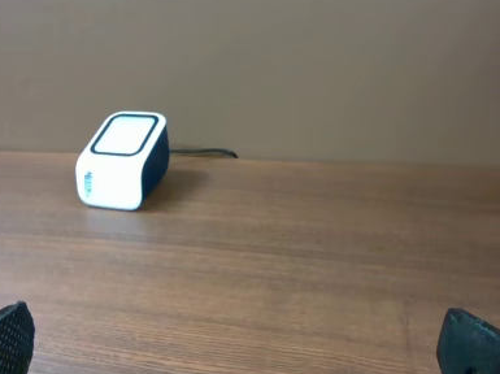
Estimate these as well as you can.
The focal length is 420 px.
### I need to line up with the white barcode scanner. How far sideways?
left: 136mm

### Along the approach axis only, how far from the fingertips to the white barcode scanner?
390mm

